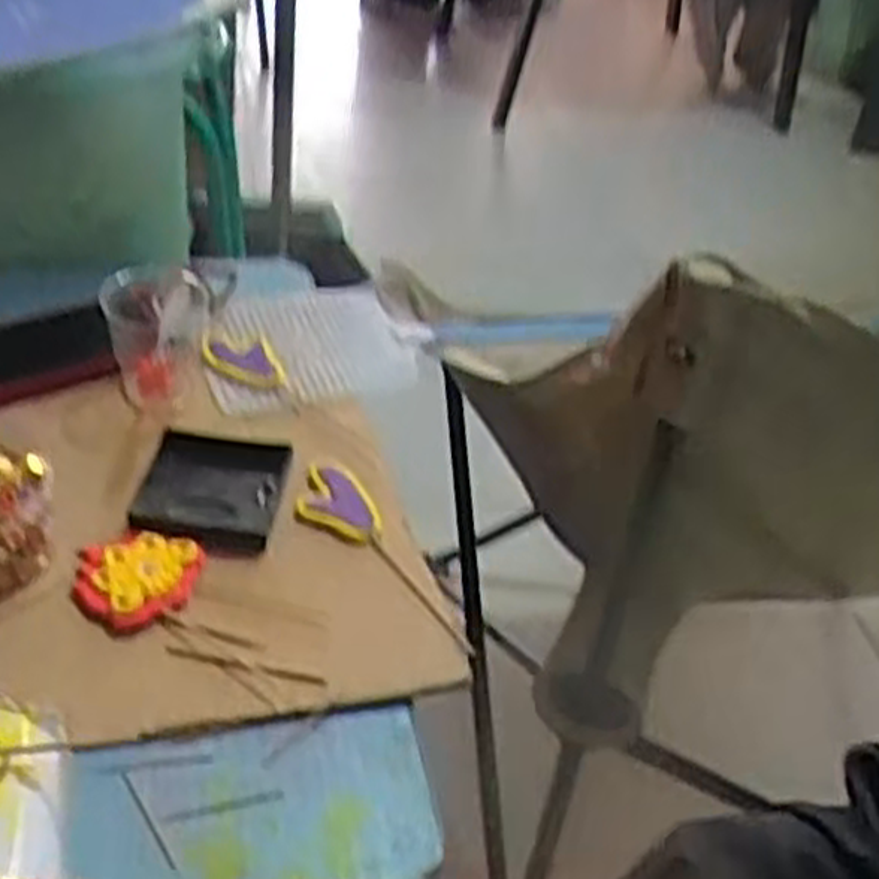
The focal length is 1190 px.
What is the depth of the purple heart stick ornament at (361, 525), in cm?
74.2
